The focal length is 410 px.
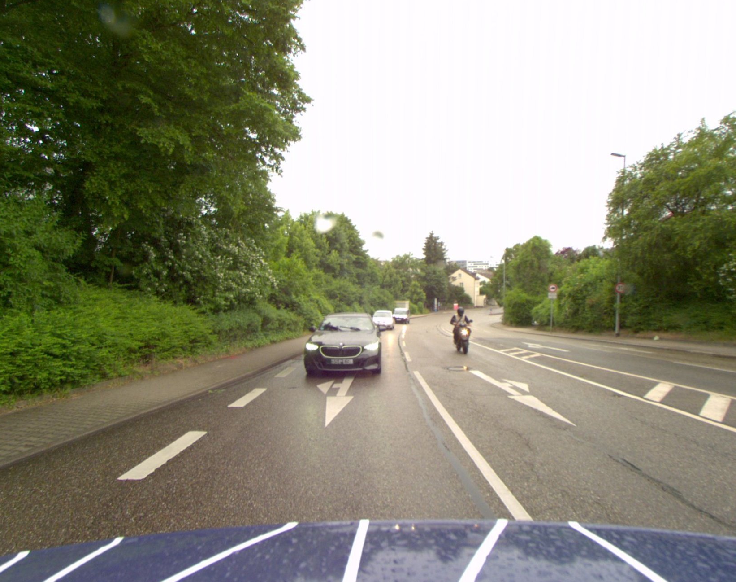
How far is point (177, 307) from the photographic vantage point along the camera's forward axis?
12.2 metres

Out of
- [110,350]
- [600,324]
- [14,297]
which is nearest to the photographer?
[14,297]

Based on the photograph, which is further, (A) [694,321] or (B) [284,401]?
(A) [694,321]

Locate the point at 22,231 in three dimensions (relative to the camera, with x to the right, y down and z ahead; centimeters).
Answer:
(-569, -96, 673)

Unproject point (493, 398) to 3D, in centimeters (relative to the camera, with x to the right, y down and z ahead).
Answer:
(232, 201, 749)

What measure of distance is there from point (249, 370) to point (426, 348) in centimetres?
843

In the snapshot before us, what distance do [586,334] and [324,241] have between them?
29.2 metres

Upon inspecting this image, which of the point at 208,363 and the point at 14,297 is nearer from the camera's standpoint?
the point at 14,297

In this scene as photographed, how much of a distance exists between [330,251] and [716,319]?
123 ft

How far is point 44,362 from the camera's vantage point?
6.43 m

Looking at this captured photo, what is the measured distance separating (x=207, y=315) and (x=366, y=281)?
159 feet

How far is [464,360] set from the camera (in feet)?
43.3

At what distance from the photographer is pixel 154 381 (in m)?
8.92

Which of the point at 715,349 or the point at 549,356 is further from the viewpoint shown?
the point at 715,349

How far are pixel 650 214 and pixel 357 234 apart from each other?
157 ft

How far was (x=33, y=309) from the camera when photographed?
6.82 metres

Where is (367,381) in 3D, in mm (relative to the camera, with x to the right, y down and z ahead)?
(-31, 2144, 9540)

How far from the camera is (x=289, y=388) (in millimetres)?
8911

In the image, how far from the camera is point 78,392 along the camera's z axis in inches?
278

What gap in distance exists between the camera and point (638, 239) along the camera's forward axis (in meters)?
19.5

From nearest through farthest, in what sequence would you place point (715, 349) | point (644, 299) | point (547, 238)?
point (715, 349), point (644, 299), point (547, 238)

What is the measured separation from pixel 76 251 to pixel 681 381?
13.0m

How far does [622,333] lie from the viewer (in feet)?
76.4
